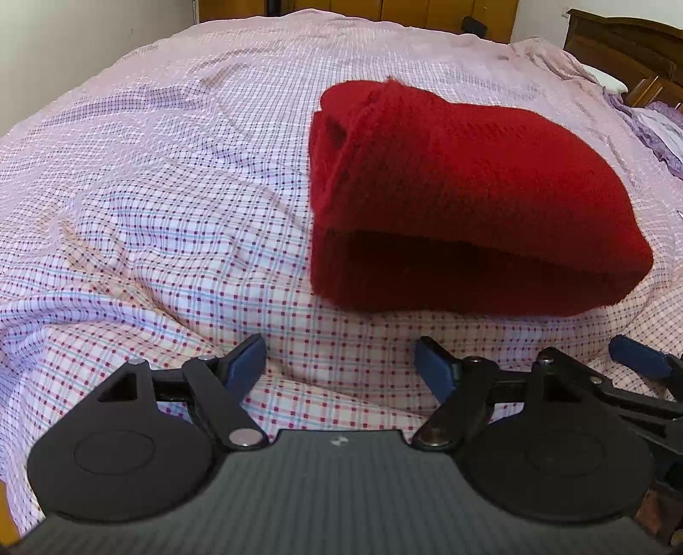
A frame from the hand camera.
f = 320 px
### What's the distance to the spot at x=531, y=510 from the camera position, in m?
0.035 m

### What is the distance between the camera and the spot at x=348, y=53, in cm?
56.0 cm

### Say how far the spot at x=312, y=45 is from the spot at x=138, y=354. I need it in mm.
740 mm

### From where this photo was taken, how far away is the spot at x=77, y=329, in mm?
121 mm

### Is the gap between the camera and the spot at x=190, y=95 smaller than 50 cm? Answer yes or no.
yes

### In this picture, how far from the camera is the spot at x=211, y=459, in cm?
5.1 cm

